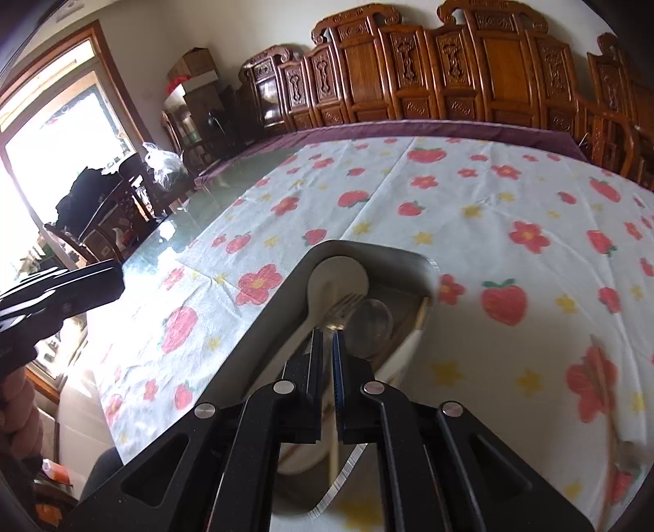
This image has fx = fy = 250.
Operator: Depth difference? the spot at (216, 119) vs. the spot at (456, 242).
Robot: About 1.126 m
Operator: Let me check the distance from the spot at (216, 119) to the spot at (284, 431).
Robot: About 1.887 m
Operator: From the camera's point of view, is the spot at (284, 431) more than 0.1 m away? (Y/N)
Robot: N
Operator: From this vantage point, how far off is the spot at (489, 391)?
Robot: About 0.146 m
